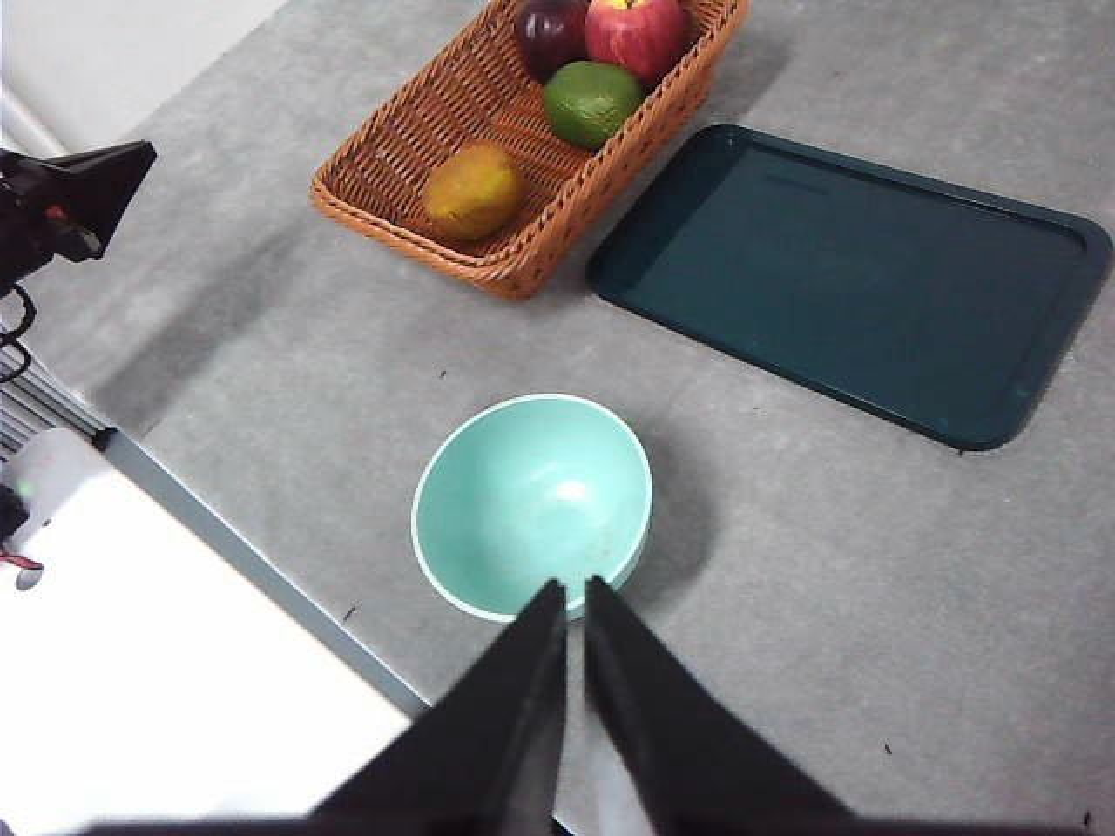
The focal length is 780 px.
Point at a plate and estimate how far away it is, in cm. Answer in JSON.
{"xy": [854, 277], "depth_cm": 46.0}
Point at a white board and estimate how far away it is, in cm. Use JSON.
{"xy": [155, 662], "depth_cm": 44.0}
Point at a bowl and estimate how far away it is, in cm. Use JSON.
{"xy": [532, 504], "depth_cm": 42.5}
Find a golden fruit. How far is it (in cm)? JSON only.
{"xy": [471, 188], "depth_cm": 50.9}
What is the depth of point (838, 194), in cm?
49.6
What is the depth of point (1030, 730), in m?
0.326
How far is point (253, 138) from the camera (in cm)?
68.9
